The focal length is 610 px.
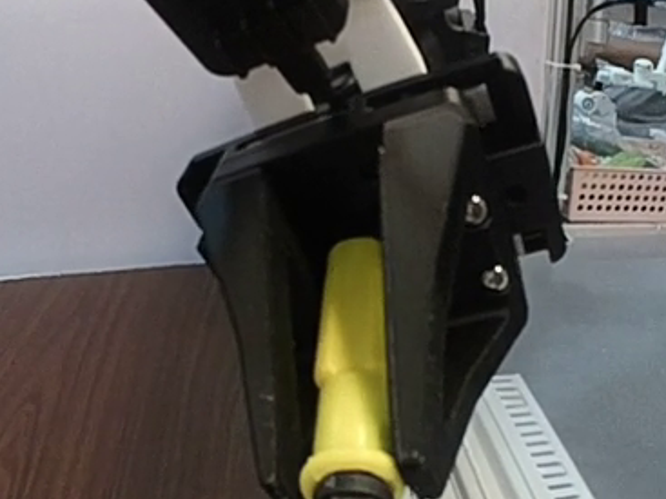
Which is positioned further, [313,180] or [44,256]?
[44,256]

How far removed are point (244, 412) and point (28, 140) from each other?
0.452 metres

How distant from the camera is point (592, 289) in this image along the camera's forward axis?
61.1 centimetres

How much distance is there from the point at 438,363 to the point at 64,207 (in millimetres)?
694

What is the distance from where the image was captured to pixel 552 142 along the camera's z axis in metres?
0.736

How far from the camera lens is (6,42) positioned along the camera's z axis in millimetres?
622

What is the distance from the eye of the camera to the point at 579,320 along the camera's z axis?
0.555 meters

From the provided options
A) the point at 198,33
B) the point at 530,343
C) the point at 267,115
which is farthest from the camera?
the point at 530,343

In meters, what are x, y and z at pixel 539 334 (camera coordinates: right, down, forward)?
(0.189, 0.076, 0.532)

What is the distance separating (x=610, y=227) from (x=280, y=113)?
2.388 ft

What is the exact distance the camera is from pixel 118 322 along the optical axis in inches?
22.76

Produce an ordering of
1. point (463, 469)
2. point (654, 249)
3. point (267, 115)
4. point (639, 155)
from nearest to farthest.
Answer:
point (267, 115), point (463, 469), point (654, 249), point (639, 155)

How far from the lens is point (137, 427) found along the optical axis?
42.9cm

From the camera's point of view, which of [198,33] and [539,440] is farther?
[539,440]

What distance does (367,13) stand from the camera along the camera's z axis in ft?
0.488

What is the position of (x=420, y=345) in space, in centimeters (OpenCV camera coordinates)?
(1.5, 1.7, 10.6)

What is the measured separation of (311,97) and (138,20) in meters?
0.565

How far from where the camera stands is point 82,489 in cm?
36.7

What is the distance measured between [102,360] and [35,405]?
79 millimetres

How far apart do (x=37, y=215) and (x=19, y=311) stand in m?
0.149

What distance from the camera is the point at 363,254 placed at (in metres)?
0.143

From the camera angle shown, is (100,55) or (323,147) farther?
(100,55)

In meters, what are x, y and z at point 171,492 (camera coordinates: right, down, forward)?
(-0.106, 0.157, 0.367)
